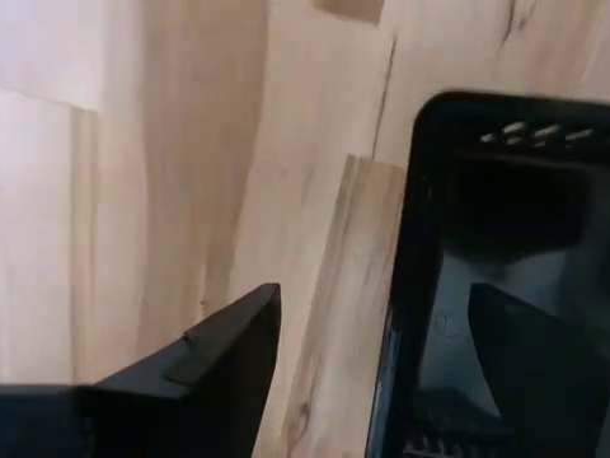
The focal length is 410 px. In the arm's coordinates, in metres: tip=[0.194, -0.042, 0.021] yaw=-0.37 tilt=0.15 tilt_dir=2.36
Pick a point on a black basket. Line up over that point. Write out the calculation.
Black basket: pixel (575, 199)
Where the gripper would land: (389, 255)
Gap right in the picture ≈ 0.059 m
Gap up in the picture ≈ 0.023 m
Picture right, in the arm's axes = (cos(yaw), sin(yaw)) = (cos(-0.37), sin(-0.37)) = (0.932, -0.362)
Picture up, in the arm's axes = (-sin(yaw), cos(yaw)) = (0.362, 0.932)
Move = gap right × picture right + gap up × picture up = 0.059 × (0.932, -0.362) + 0.023 × (0.362, 0.932) = (0.063, 0.000) m
Goal = tip + move = (0.194, -0.042) + (0.063, 0.000) = (0.257, -0.042) m
Length of the move = √(0.063² + 0.000²) = 0.063 m
Lined up to begin with (within 0.02 m)? 0.063 ≥ 0.02, so no
